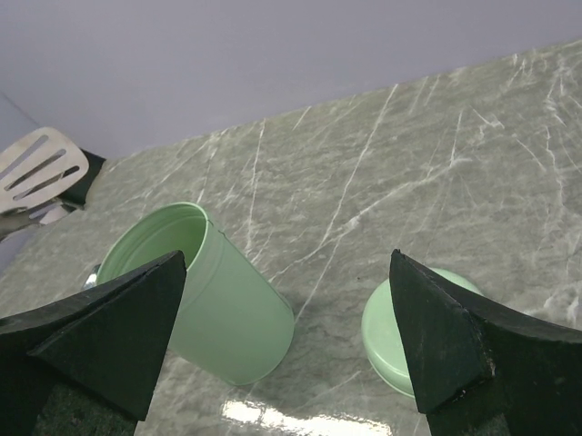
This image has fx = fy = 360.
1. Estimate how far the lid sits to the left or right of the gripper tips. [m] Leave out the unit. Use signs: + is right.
0.077
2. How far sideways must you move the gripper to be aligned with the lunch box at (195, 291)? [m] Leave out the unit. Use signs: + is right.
-0.068
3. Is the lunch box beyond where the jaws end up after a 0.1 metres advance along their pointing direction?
No.
